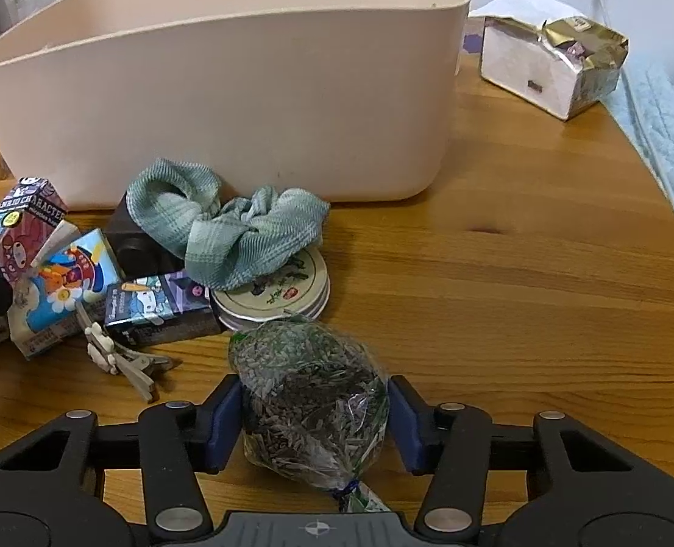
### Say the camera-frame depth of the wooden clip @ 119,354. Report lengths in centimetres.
17.9

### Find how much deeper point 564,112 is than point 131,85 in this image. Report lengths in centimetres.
14.9

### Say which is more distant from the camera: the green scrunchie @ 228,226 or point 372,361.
green scrunchie @ 228,226

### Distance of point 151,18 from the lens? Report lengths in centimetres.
32.8

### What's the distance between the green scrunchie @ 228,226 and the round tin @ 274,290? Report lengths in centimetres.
3.4

